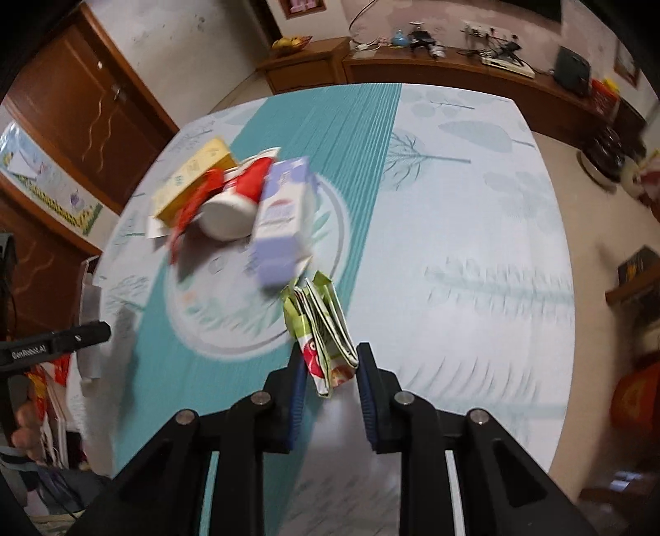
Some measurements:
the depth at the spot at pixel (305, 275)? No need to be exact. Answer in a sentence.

The photo places the spot at pixel (305, 275) at a depth of 192 millimetres.

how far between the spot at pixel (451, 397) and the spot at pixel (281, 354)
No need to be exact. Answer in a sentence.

From the spot at pixel (451, 397) to the spot at pixel (281, 354) it is 121 millimetres.

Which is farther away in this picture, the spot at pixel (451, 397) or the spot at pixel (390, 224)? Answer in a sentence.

Measured from the camera, the farther of the spot at pixel (451, 397) and the spot at pixel (390, 224) is the spot at pixel (390, 224).

